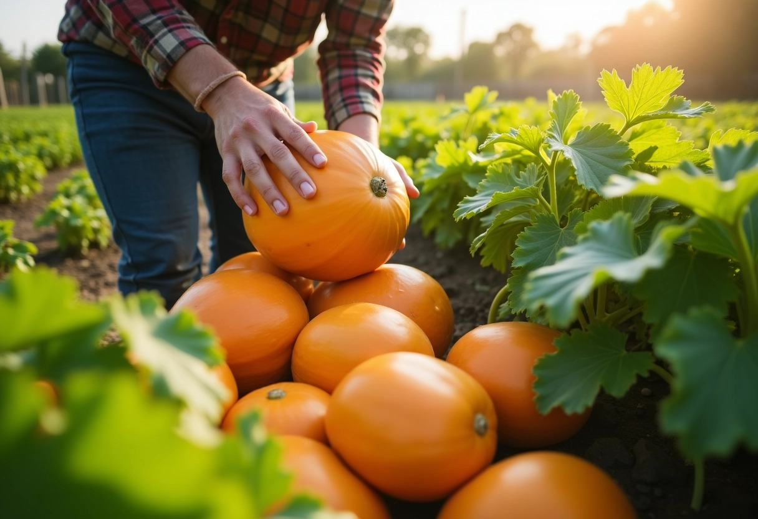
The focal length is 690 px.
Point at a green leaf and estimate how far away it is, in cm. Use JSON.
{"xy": [596, 266], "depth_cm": 84.9}
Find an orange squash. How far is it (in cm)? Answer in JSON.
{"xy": [412, 425], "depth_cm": 87.2}
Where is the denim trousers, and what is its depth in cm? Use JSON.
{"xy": [154, 171], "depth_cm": 163.6}
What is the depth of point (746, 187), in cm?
79.7
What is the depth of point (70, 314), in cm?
74.4
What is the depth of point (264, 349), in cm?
110.4
